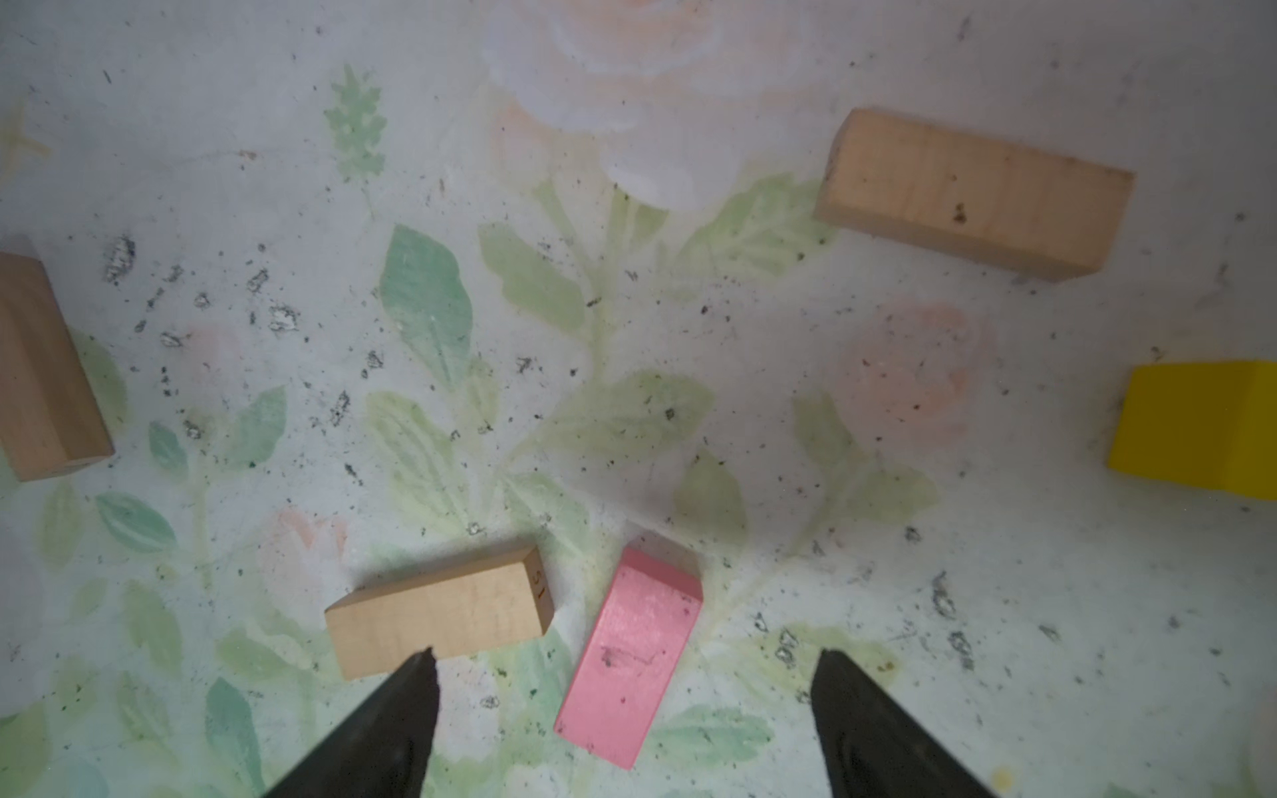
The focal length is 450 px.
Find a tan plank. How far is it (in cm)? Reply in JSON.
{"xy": [1013, 206], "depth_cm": 12.0}
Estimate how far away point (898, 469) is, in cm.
14.3
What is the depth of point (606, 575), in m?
0.158
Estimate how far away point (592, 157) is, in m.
0.146
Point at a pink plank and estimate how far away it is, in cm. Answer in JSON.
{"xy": [649, 613], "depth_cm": 14.1}
